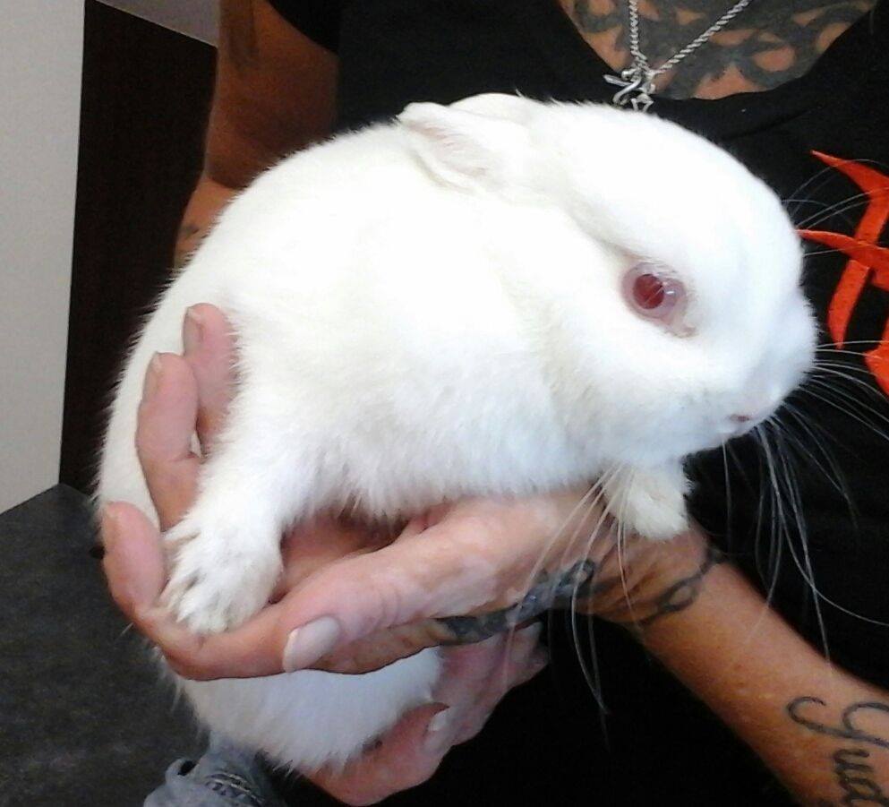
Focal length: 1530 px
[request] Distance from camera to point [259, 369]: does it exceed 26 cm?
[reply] Yes.
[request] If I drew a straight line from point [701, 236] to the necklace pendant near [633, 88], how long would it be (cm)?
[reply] Roughly 10.8 cm.
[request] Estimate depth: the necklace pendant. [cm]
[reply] Roughly 54.4 cm.
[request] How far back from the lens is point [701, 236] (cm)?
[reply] Roughly 45.7 cm.
